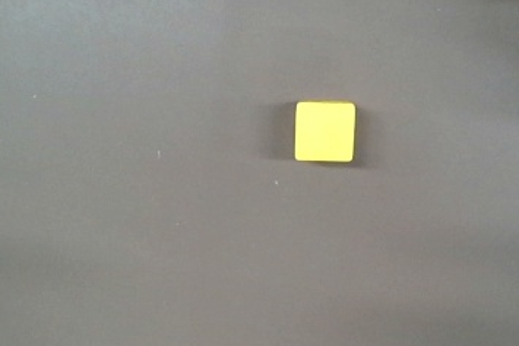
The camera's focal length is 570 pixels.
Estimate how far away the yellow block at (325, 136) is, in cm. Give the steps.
Physical size ≈ 5.0 cm
Endpoints: (325, 101), (325, 161)
Apparent size = 161 − 101 = 60 px
Depth = focal length × physical size / apparent size = 570 × 5.0 / 60 = 47.5 cm
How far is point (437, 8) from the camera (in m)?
0.499
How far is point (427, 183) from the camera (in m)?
0.537
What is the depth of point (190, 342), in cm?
59.2
